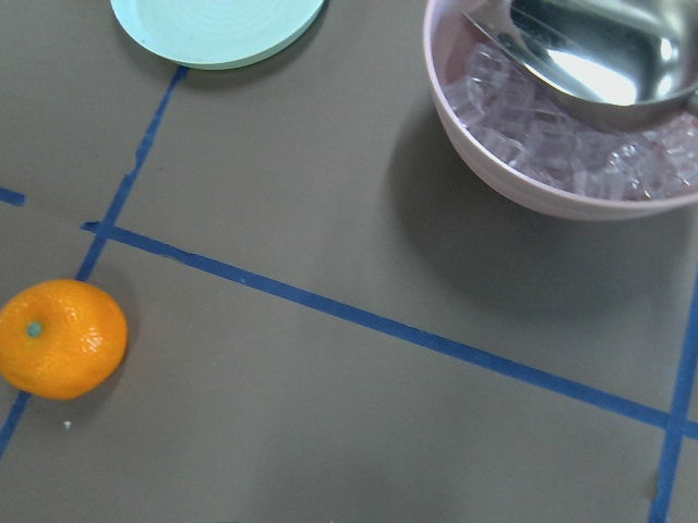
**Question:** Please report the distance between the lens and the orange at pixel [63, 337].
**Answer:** Its depth is about 301 millimeters.

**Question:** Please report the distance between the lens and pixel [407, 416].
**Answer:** Its depth is about 320 millimeters.

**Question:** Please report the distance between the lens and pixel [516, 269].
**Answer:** Its depth is about 338 millimeters.

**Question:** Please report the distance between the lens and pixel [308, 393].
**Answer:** Its depth is about 329 millimeters.

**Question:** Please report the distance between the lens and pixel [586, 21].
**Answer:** Its depth is about 297 millimeters.

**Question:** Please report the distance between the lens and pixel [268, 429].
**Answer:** Its depth is about 325 millimeters.

